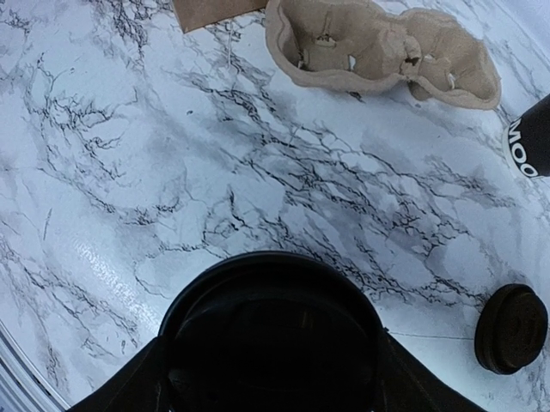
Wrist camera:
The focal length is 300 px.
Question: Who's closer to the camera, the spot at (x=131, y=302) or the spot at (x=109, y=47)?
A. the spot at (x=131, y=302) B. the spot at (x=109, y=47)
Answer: A.

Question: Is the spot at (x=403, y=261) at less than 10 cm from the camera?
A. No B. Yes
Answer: A.

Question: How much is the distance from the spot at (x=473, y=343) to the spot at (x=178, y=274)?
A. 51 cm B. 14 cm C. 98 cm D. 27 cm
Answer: D.

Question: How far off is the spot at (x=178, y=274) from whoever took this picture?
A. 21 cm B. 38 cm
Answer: A.

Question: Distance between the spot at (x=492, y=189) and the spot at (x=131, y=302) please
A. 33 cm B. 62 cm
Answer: A.

